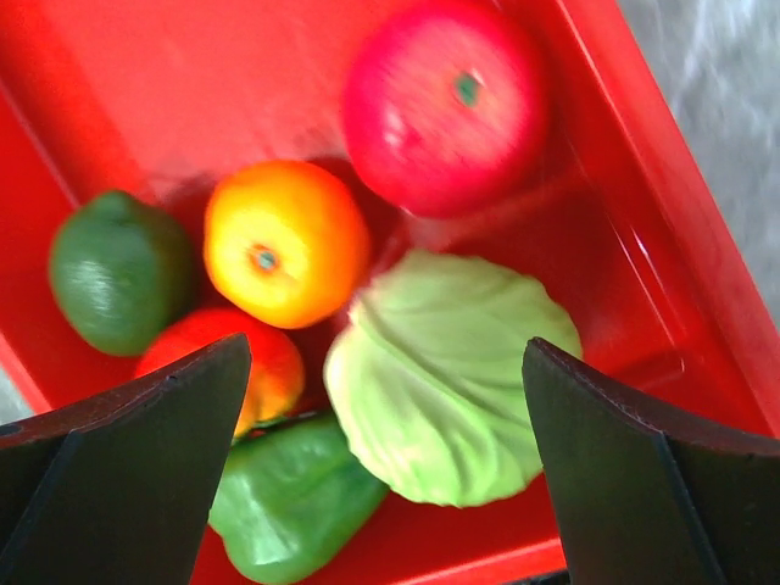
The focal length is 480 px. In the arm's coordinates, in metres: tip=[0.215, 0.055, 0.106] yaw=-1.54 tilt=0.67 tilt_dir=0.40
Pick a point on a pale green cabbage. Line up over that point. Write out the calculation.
Pale green cabbage: at (423, 371)
Going straight down, the gripper lands at: (406, 323)
Offset right in the image ≈ 0.010 m
Offset up in the image ≈ -0.012 m
Image right, in the arm's axes = (cos(yaw), sin(yaw)) = (cos(-1.54), sin(-1.54)) = (0.031, -1.000)
Image up, in the arm's axes = (-sin(yaw), cos(yaw)) = (1.000, 0.031)
Move = offset right × image right + offset up × image up = 0.010 × (0.031, -1.000) + (-0.012) × (1.000, 0.031) = (-0.012, -0.010) m
New position = tip + move = (0.215, 0.055) + (-0.012, -0.010) = (0.203, 0.045) m
Distance to move = √((-0.012)² + (-0.010)²) = 0.016 m
Lined up to begin with (within 0.02 m)? 0.016 < 0.02, so yes
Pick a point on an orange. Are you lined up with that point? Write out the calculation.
Orange: at (288, 243)
Going straight down, the gripper lands at: (406, 323)
Offset right in the image ≈ -0.053 m
Offset up in the image ≈ 0.026 m
Image right, in the arm's axes = (cos(yaw), sin(yaw)) = (cos(-1.54), sin(-1.54)) = (0.031, -1.000)
Image up, in the arm's axes = (-sin(yaw), cos(yaw)) = (1.000, 0.031)
Move = offset right × image right + offset up × image up = -0.053 × (0.031, -1.000) + 0.026 × (1.000, 0.031) = (0.024, 0.054) m
New position = tip + move = (0.215, 0.055) + (0.024, 0.054) = (0.239, 0.109) m
Distance to move = √(0.024² + 0.054²) = 0.059 m
Lined up (within 0.02 m)? 0.059 ≥ 0.02, so no
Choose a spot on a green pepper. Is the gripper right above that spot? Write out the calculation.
Green pepper: at (296, 494)
Going straight down, the gripper lands at: (406, 323)
Offset right in the image ≈ -0.053 m
Offset up in the image ≈ -0.088 m
Image right, in the arm's axes = (cos(yaw), sin(yaw)) = (cos(-1.54), sin(-1.54)) = (0.031, -1.000)
Image up, in the arm's axes = (-sin(yaw), cos(yaw)) = (1.000, 0.031)
Move = offset right × image right + offset up × image up = -0.053 × (0.031, -1.000) + (-0.088) × (1.000, 0.031) = (-0.090, 0.050) m
New position = tip + move = (0.215, 0.055) + (-0.090, 0.050) = (0.125, 0.105) m
Distance to move = √((-0.090)² + 0.050²) = 0.103 m
Lined up (within 0.02 m)? 0.103 ≥ 0.02, so no
